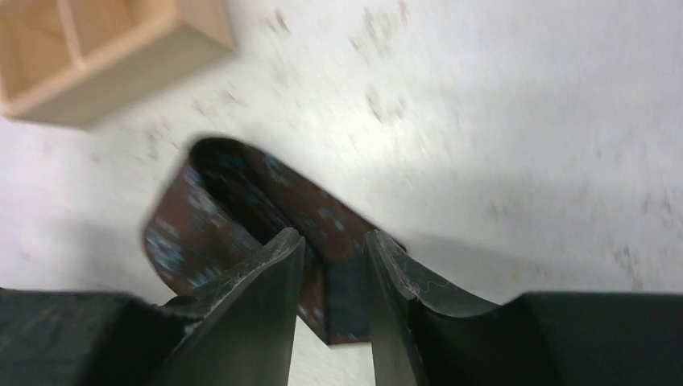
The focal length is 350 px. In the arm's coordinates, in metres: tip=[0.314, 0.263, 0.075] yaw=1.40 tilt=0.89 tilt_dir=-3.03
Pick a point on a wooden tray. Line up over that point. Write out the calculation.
Wooden tray: pixel (91, 51)
Spot straight below the gripper: (369, 219)
Gap right in the image ~ -0.170 m
Gap up in the image ~ 0.107 m
Image right, in the arm's axes = (cos(yaw), sin(yaw)) = (cos(1.40), sin(1.40)) = (0.170, 0.985)
Image up, in the arm's axes = (-sin(yaw), cos(yaw)) = (-0.985, 0.170)
Move = gap right * image right + gap up * image up = -0.170 * (0.170, 0.985) + 0.107 * (-0.985, 0.170) = (-0.134, -0.149) m
Goal = tip + move = (0.314, 0.263) + (-0.134, -0.149) = (0.180, 0.114) m
Length of the move = sqrt((-0.134)**2 + (-0.149)**2) = 0.200 m
Lined up before the move (within 0.02 m)? 0.200 >= 0.02, so no
